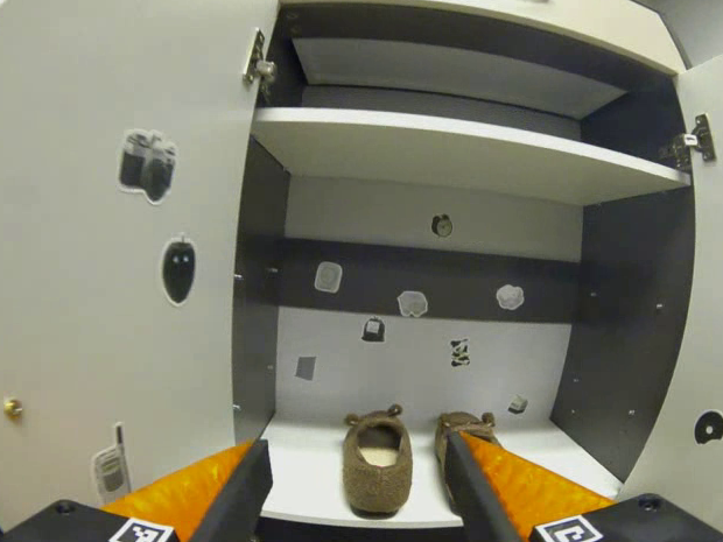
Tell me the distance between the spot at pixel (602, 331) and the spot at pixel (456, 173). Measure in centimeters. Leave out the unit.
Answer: 37.4
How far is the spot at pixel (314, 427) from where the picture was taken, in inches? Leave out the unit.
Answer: 21.6
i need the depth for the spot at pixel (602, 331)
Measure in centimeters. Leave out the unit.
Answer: 51.1
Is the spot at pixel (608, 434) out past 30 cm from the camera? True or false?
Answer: true
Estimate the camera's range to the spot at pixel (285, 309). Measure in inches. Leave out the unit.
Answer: 22.5
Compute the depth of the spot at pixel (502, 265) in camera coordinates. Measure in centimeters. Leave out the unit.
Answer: 59.0
